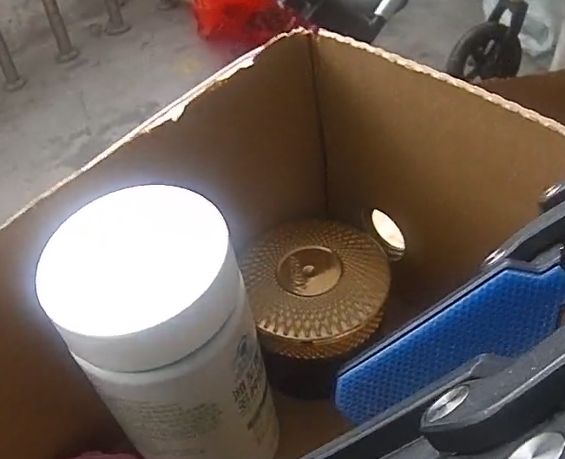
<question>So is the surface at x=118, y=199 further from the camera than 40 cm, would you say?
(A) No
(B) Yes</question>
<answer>(A) No</answer>
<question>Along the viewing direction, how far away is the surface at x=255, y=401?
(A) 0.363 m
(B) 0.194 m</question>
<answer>(B) 0.194 m</answer>
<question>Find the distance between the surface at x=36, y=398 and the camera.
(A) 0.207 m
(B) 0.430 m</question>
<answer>(A) 0.207 m</answer>
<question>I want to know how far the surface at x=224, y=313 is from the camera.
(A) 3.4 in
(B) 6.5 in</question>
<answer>(B) 6.5 in</answer>
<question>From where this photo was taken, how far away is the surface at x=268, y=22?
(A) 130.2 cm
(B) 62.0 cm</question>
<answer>(A) 130.2 cm</answer>
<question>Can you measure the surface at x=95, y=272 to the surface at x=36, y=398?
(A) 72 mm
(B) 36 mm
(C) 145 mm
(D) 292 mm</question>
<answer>(A) 72 mm</answer>
